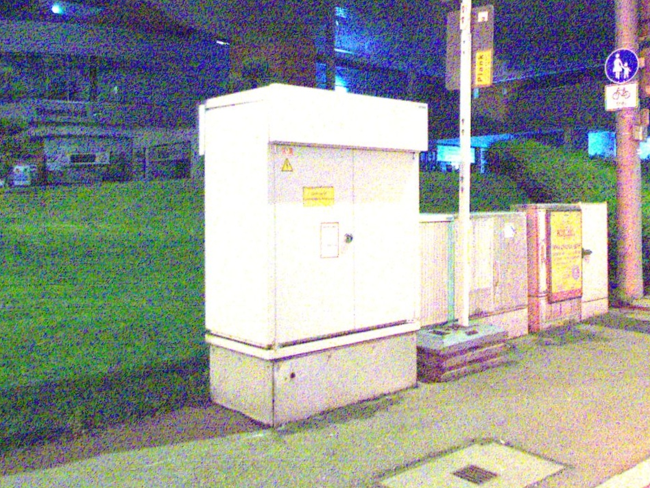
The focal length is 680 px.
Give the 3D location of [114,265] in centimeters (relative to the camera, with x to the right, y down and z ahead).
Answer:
(-211, 20, 697)

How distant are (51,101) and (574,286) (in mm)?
47863

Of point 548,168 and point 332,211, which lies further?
point 548,168

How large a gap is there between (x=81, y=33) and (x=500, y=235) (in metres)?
48.7

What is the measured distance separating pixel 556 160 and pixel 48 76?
55.7 meters

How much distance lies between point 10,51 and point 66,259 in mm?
47630

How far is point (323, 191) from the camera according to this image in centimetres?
410

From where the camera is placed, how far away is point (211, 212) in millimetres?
4353

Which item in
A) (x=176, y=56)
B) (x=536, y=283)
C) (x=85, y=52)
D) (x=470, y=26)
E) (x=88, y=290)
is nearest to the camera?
(x=470, y=26)

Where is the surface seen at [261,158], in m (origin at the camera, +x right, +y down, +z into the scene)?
(-0.36, -0.47, 3.91)

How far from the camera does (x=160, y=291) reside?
6.44m

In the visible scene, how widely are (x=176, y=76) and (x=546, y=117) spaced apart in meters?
27.7

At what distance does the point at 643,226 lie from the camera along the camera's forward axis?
8819 mm

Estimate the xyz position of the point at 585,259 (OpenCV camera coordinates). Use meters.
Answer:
(2.71, 0.15, 7.01)

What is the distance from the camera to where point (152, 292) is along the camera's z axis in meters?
6.38

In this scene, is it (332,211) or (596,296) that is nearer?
(332,211)

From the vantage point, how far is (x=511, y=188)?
46.3 ft

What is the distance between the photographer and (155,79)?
51155 millimetres

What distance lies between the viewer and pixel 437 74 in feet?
189

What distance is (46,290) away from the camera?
592 centimetres

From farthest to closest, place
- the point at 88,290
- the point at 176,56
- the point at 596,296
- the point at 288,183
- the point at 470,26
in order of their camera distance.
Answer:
the point at 176,56, the point at 596,296, the point at 88,290, the point at 470,26, the point at 288,183

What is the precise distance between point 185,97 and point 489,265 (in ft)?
163

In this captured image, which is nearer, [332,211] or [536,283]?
[332,211]
